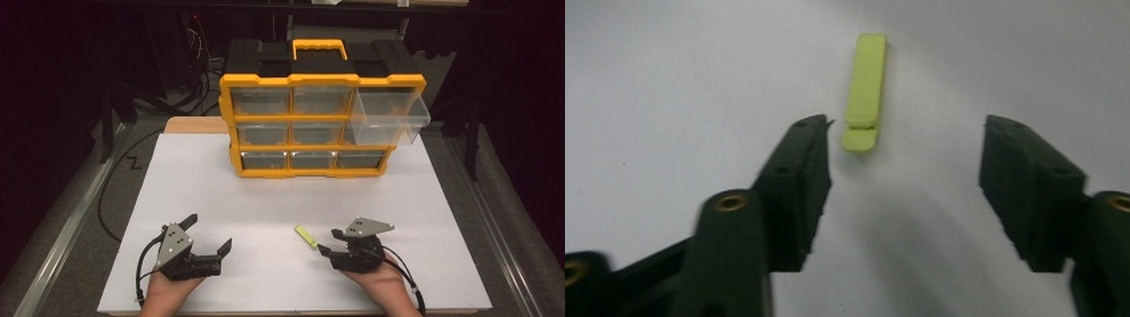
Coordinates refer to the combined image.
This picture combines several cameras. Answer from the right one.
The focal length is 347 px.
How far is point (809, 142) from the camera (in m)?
0.08
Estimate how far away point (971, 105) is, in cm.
14.8
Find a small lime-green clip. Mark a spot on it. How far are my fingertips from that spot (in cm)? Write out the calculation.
Where the fingertips would meet: pixel (905, 153), depth: about 11.2 cm
Small lime-green clip: pixel (865, 91), depth: about 14.3 cm
Ahead = object depth - fingertip depth = 14.3 - 11.2 = 3.1 cm
Right of the fingertips: about -1.4 cm
Down from the fingertips: about -2.4 cm
Total distance = sqrt(ahead^2 + right^2 + down^2) = sqrt(3.1^2 + (-1.4)^2 + (-2.4)^2) = 4.2 cm
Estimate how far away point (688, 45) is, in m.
0.18
